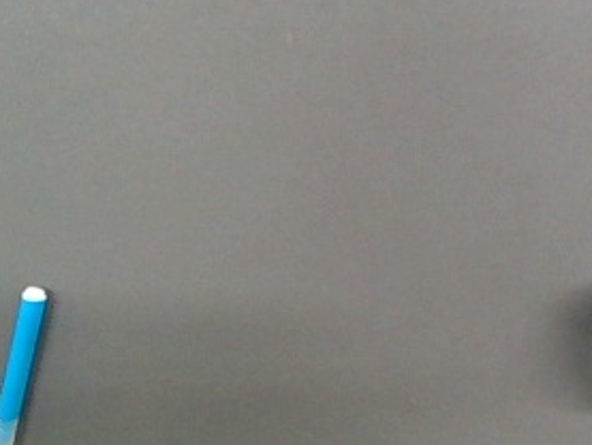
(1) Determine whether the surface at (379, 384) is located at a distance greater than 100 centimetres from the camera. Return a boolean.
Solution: False
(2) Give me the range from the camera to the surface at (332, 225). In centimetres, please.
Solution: 56.9 centimetres.
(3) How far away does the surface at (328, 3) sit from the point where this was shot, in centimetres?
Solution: 54.5 centimetres.
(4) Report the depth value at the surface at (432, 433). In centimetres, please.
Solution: 58.0 centimetres.
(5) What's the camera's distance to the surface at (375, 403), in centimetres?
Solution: 58.5 centimetres.
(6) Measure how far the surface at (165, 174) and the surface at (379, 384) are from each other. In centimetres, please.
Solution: 20.6 centimetres.
